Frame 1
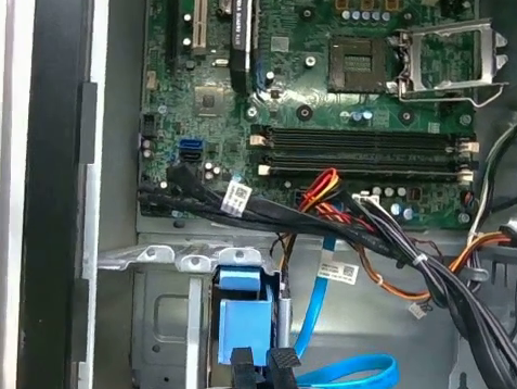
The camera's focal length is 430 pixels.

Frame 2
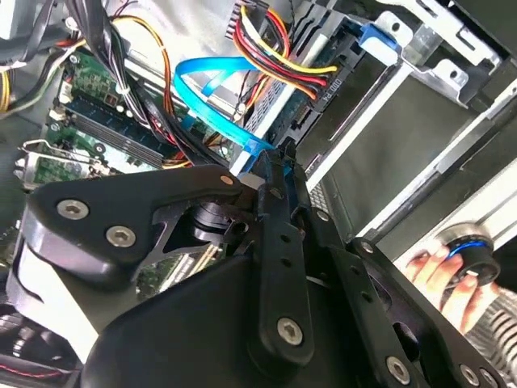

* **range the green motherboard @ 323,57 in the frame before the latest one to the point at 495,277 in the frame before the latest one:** 7.5 inches
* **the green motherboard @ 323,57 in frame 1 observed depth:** 12.8 inches
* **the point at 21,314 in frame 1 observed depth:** 6.0 inches
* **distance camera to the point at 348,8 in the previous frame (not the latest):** 12.8 inches
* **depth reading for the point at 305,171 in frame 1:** 12.1 inches
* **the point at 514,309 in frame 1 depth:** 9.9 inches
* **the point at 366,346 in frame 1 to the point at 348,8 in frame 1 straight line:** 10.0 inches
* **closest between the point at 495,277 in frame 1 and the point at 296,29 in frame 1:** The point at 495,277 in frame 1
